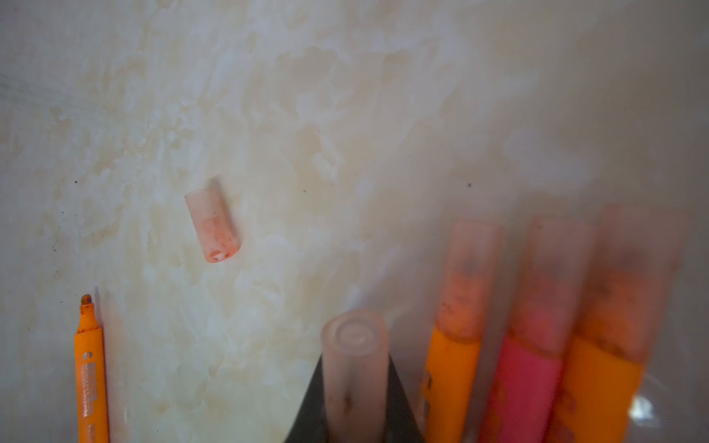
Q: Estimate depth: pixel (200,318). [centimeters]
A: 15.0 cm.
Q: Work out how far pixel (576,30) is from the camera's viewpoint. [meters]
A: 0.075 m.
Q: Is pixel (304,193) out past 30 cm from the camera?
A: No.
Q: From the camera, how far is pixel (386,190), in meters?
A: 0.101 m.
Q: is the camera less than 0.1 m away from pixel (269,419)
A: No.
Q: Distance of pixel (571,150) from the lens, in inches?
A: 3.0 in.
